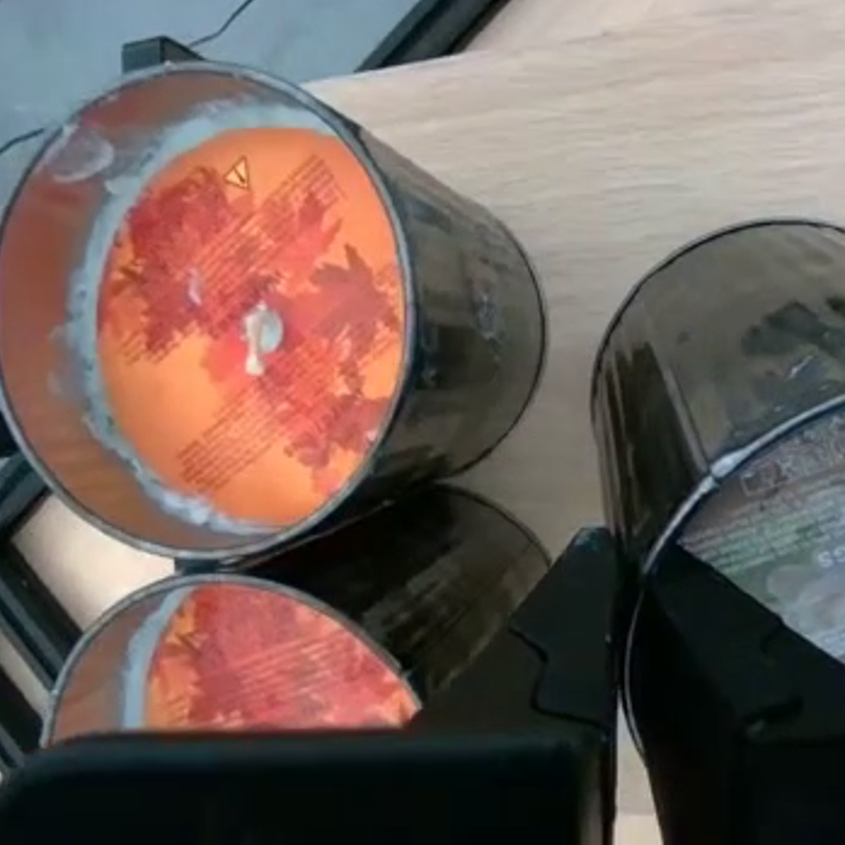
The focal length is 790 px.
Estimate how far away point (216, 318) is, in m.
0.141
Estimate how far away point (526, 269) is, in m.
0.192
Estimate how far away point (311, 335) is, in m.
0.137
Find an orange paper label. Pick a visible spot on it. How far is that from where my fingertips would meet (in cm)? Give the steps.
Where the fingertips would meet: at (606, 554), depth ~ 11.0 cm
Orange paper label: at (250, 301), depth ~ 13.9 cm
Ahead = object depth - fingertip depth = 13.9 - 11.0 = 2.9 cm
Right of the fingertips ~ -6.1 cm
Down from the fingertips ~ -4.0 cm
Straight-line distance = sqrt(ahead**2 + right**2 + down**2) = sqrt(2.9**2 + (-6.1)**2 + (-4.0)**2) = 7.8 cm
